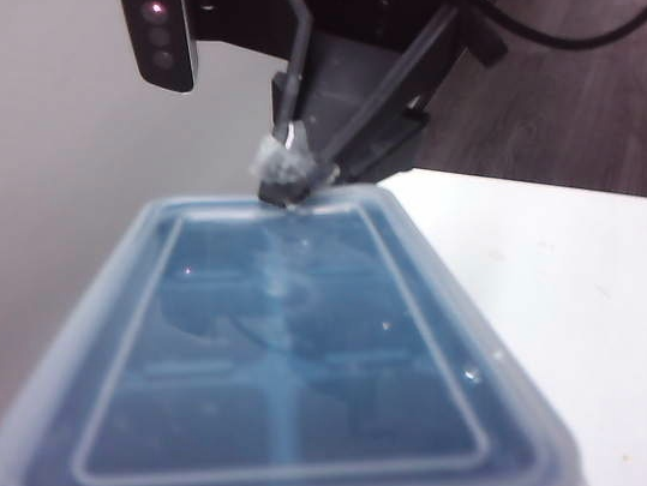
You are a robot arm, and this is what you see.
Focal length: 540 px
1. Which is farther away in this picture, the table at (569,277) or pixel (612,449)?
the table at (569,277)
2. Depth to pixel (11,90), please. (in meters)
around 0.600 meters
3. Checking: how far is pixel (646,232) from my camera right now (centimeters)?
around 47.1 centimeters
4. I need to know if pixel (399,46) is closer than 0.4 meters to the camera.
yep
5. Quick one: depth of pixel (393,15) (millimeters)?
around 166 millimeters
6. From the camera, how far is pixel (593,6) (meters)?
around 2.264 meters
